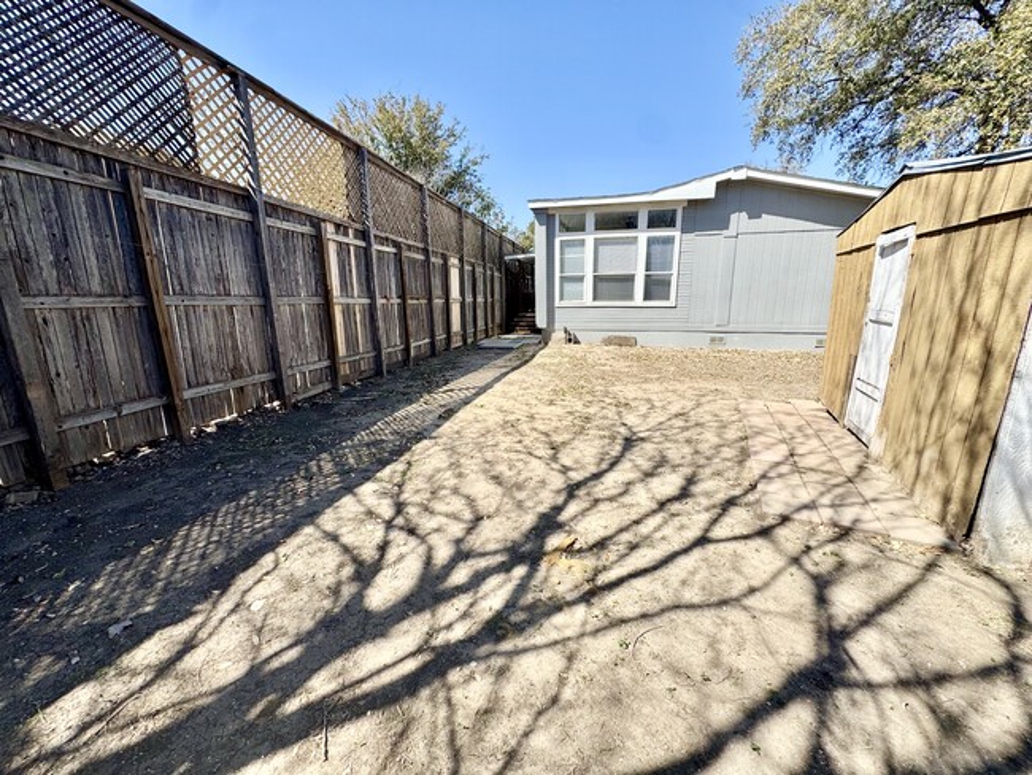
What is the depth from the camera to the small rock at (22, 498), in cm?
274.4
